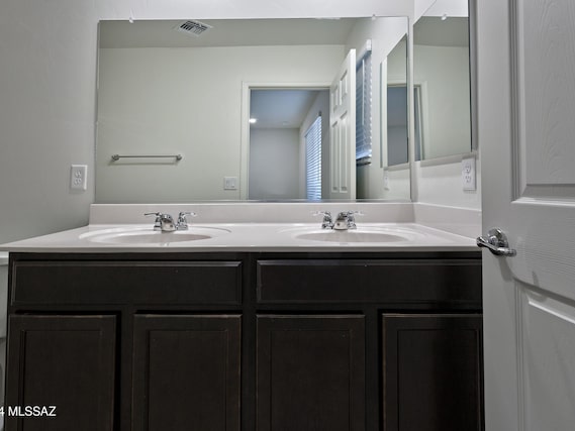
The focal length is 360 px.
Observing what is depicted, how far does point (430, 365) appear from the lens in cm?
101

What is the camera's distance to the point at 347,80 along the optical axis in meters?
1.70

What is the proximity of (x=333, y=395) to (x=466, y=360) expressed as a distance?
391mm

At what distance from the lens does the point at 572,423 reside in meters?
0.61

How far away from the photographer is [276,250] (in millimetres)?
1058

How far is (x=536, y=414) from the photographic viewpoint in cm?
69

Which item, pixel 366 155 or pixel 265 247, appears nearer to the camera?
pixel 265 247

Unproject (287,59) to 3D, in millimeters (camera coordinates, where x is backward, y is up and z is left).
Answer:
(-1699, 748, 0)

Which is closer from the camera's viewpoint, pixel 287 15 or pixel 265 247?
pixel 265 247

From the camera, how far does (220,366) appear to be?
40.2 inches

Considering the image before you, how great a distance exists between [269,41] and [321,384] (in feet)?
4.90

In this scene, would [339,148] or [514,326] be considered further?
[339,148]

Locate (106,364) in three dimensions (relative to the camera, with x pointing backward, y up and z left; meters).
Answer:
(-1.02, -0.43, 0.51)

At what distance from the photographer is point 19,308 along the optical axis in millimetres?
1045

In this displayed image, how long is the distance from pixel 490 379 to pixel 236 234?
2.88 ft

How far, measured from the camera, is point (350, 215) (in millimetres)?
1485

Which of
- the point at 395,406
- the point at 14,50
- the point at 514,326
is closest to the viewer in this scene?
the point at 514,326

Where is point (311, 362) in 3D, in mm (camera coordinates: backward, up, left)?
(-1019, -423, -70)

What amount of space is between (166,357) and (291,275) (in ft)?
1.41

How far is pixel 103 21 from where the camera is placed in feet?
5.59

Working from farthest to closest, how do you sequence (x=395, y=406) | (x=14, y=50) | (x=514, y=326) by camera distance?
(x=14, y=50), (x=395, y=406), (x=514, y=326)

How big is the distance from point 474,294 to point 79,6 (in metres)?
2.05

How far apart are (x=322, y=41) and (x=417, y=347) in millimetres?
1399
